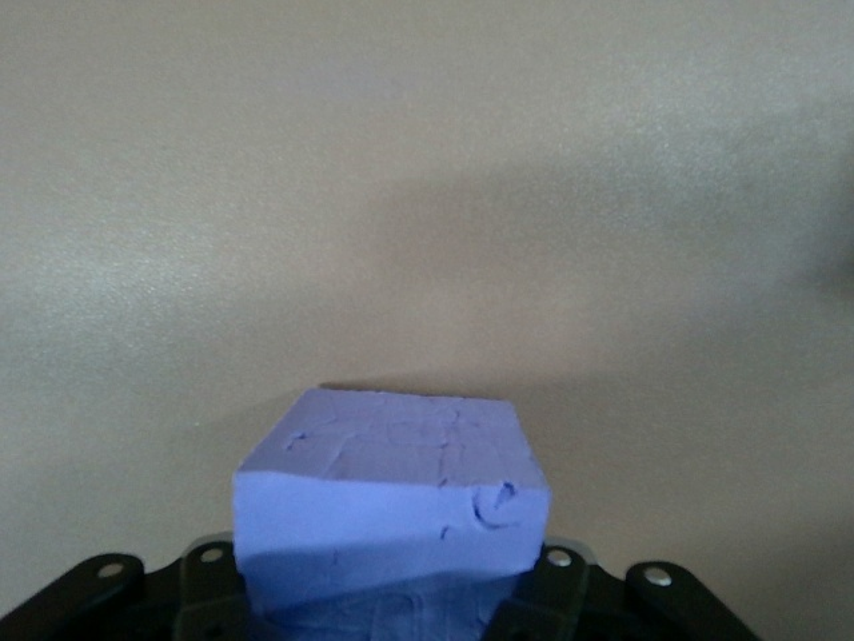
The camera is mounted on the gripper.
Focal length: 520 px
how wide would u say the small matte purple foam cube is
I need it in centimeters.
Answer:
6.3 cm.
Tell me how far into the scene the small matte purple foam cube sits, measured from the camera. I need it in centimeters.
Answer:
9.9 cm.
